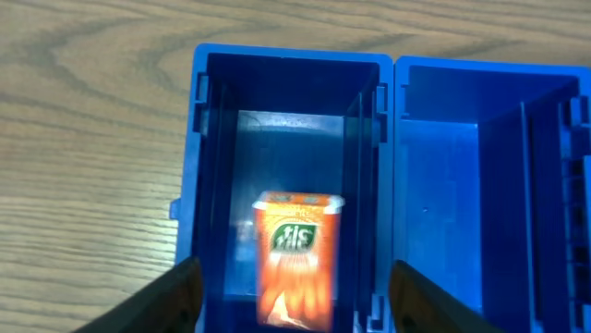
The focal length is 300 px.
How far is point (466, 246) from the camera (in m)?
0.213
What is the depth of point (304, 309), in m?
0.160
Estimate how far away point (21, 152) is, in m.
0.217
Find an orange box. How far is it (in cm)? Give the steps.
Location: (296, 216)
Edge pixels: (259, 257), (334, 263)
Size in pixels = √((334 - 259)² + (263 - 257)²) = 75 px
Real size ≈ 4.1 cm
Distance = focal length · real size / size in pixels = 300 · 4.1 / 75 = 16.4 cm
